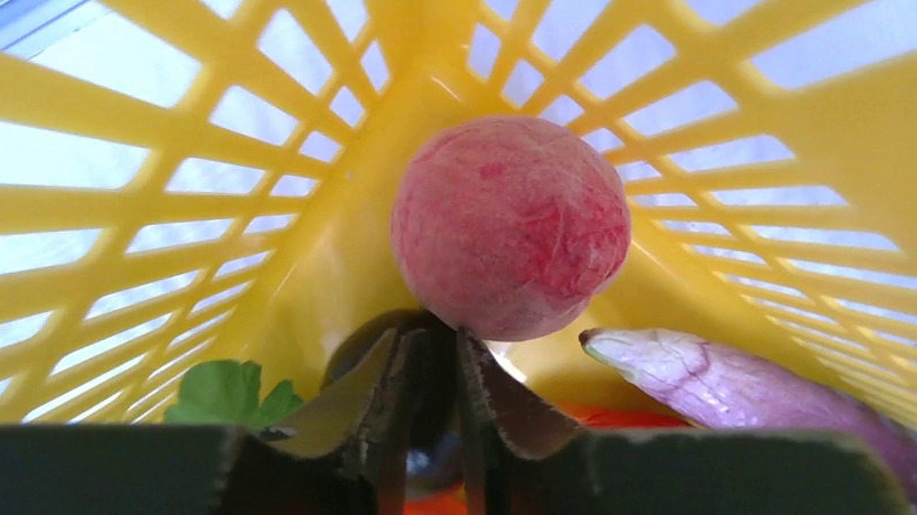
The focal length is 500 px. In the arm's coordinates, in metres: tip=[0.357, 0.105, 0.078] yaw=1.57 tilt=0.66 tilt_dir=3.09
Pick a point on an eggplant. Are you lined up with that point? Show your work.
Eggplant: pixel (433, 461)
Where the gripper would land if it went straight down: (430, 347)
Offset right in the image ≈ 0.001 m
Offset up in the image ≈ -0.024 m
Image right, in the arm's axes = (cos(yaw), sin(yaw)) = (cos(1.57), sin(1.57)) = (0.001, 1.000)
Image up, in the arm's axes = (-sin(yaw), cos(yaw)) = (-1.000, 0.001)
Move = offset right × image right + offset up × image up = 0.001 × (0.001, 1.000) + (-0.024) × (-1.000, 0.001) = (0.024, 0.001) m
New position = tip + move = (0.357, 0.105) + (0.024, 0.001) = (0.381, 0.106) m
Distance to move = √(0.024² + 0.001²) = 0.024 m
Lined up (within 0.02 m)? 0.024 ≥ 0.02, so no
